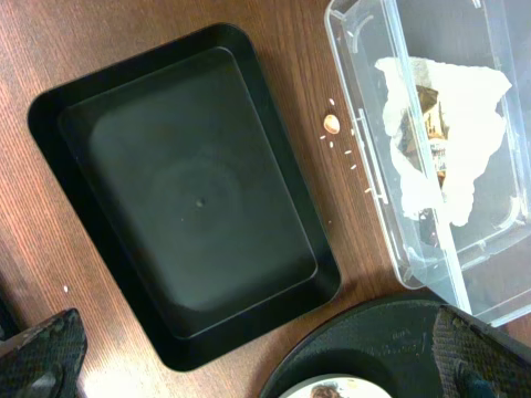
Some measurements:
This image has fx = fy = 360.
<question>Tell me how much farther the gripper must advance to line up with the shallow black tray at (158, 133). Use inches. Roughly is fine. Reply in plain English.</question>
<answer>The approach depth from the fingertips to the shallow black tray at (158, 133) is about 10 in.</answer>
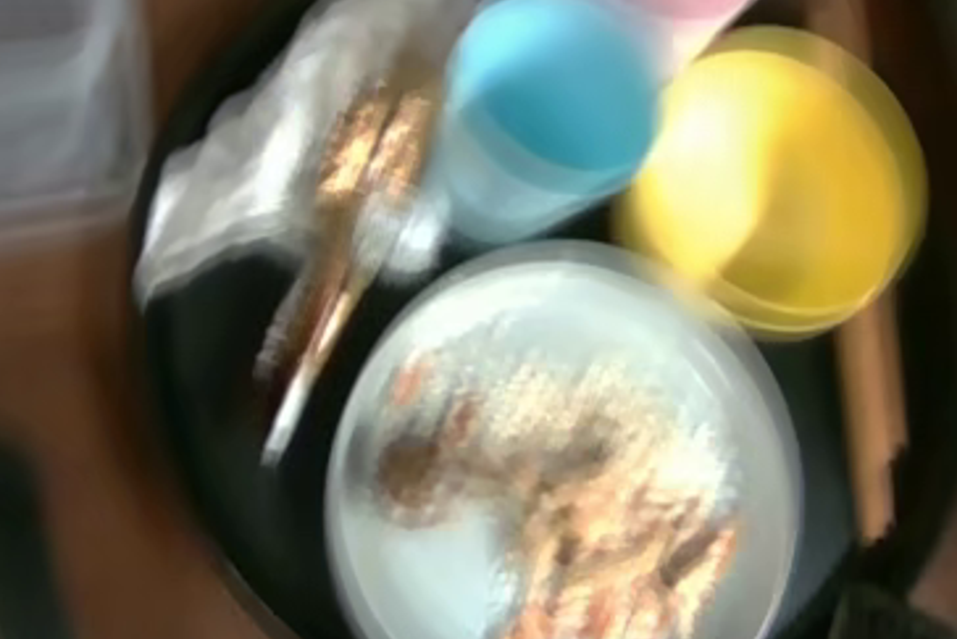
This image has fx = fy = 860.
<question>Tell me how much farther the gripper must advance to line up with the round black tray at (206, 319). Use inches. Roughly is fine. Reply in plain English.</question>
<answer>The approach depth from the fingertips to the round black tray at (206, 319) is about 9 in.</answer>
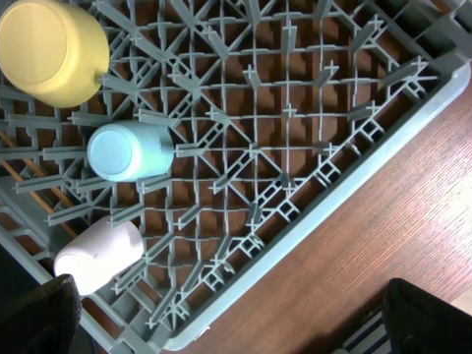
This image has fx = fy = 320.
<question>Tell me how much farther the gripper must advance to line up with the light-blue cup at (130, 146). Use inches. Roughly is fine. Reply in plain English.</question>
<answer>The approach depth from the fingertips to the light-blue cup at (130, 146) is about 9 in.</answer>
